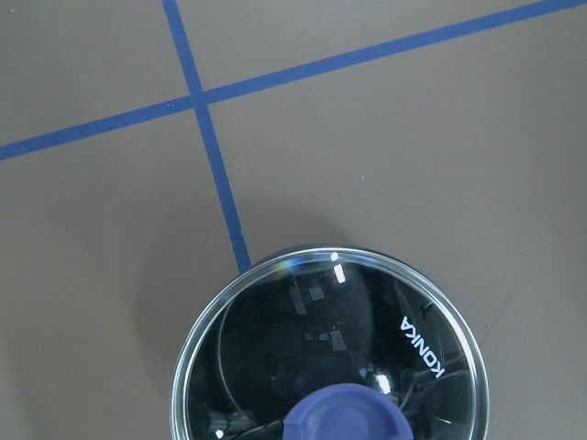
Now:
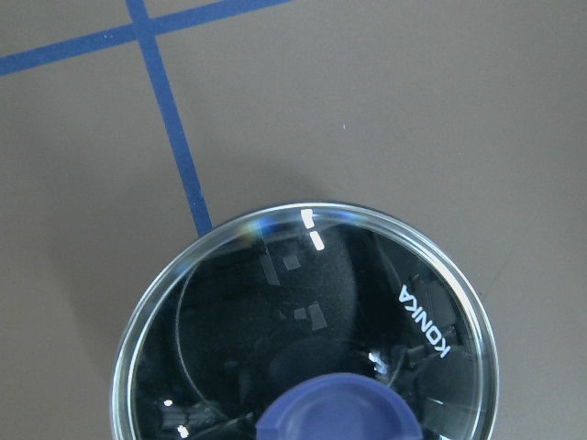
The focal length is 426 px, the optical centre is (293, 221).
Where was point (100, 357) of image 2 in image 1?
[154, 368]
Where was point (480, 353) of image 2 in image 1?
[473, 377]
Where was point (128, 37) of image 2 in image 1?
[186, 105]
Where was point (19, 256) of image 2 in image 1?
[93, 282]
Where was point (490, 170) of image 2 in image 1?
[493, 215]
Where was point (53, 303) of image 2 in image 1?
[118, 322]
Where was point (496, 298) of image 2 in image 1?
[501, 330]
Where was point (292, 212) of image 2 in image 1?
[318, 254]
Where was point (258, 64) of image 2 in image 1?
[290, 126]
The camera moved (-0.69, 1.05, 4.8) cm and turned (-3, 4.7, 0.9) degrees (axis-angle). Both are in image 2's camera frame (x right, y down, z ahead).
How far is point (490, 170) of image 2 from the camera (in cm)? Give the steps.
Match in image 1: (493, 215)
Lens distortion: small
With the camera's turn undone = (493, 215) rotated by (3, -4.7, -0.9) degrees = (452, 190)
Shift in x = 452 - 490 = -38 px
Pixels from centre = 452 - 293 = 159 px
Depth = (focal length · move right - pixels from centre · move ahead) / shift = (426 · (-0.69) - 159 · 4.8) / (-38) = (-293.94 - 763.2) / (-38) = -1057.14 / (-38) = 27.8 cm
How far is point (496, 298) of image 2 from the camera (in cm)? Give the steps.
Match in image 1: (501, 330)
Lens distortion: small
With the camera's turn undone = (501, 330) rotated by (3, -4.7, -0.9) degrees = (459, 300)
Shift in x = 459 - 496 = -37 px
Pixels from centre = 459 - 293 = 166 px
Depth = (focal length · move right - pixels from centre · move ahead) / shift = (426 · (-0.69) - 166 · 4.8) / (-37) = (-293.94 - 796.8) / (-37) = -1090.74 / (-37) = 29.5 cm
